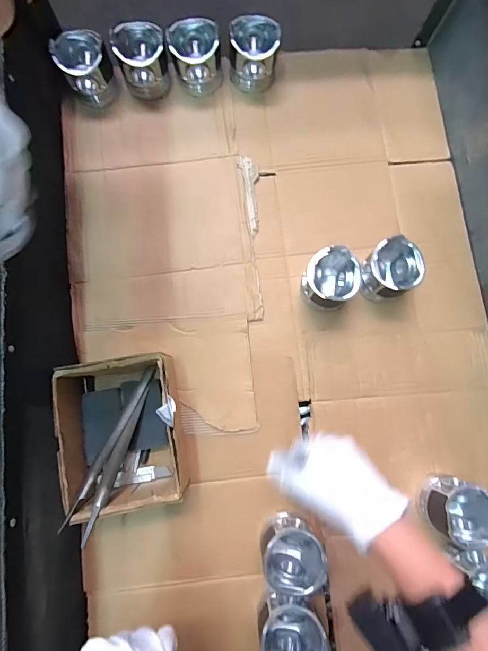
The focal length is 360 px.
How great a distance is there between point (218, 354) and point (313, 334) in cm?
16.1

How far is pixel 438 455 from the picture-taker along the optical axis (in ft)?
1.900

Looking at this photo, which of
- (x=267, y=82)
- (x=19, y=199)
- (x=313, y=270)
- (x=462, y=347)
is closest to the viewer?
(x=19, y=199)

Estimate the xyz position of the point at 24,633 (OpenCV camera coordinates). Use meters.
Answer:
(-0.238, 0.334, 0.390)

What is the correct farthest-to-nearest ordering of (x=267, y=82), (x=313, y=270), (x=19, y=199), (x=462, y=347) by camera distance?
(x=267, y=82), (x=462, y=347), (x=313, y=270), (x=19, y=199)

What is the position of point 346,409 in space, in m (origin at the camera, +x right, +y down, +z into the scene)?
(0.165, 0.136, 0.581)

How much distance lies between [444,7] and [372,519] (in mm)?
822

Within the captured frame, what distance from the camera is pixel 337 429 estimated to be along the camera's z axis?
1.889ft

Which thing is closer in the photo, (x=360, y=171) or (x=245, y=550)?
(x=245, y=550)

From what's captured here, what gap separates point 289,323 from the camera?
60.3cm

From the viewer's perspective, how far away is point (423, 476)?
1.863 ft

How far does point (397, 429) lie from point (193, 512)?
34.7 cm

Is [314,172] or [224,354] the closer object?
[224,354]

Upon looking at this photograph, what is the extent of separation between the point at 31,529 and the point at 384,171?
2.488 feet

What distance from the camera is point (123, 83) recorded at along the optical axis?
648 millimetres

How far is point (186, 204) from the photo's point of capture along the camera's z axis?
25.07 inches

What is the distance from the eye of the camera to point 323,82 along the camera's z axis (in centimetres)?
66.5

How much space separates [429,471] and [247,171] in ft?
1.922

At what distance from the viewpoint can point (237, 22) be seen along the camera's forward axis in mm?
608

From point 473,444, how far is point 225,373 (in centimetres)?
42.6

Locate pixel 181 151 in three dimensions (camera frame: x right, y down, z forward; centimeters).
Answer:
(-11.3, -31.6, 65.1)

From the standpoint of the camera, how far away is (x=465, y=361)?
60.3 cm

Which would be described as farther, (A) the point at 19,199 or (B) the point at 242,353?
(B) the point at 242,353
